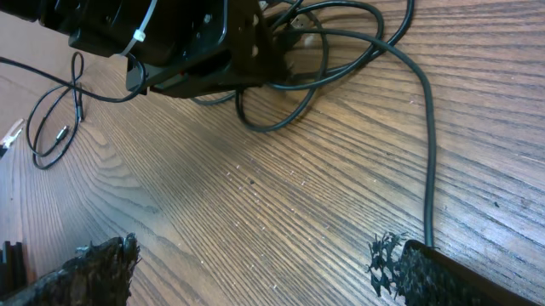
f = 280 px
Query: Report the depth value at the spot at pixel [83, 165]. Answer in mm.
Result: Around 406 mm.
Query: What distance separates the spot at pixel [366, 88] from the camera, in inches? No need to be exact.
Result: Estimated at 8 in.
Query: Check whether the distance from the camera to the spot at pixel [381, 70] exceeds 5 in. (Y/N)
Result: Y
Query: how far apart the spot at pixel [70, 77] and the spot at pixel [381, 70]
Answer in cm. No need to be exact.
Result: Approximately 70 cm.
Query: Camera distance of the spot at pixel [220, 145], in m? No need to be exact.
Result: Depth: 0.26 m.
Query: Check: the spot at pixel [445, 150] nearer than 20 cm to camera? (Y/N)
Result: Y
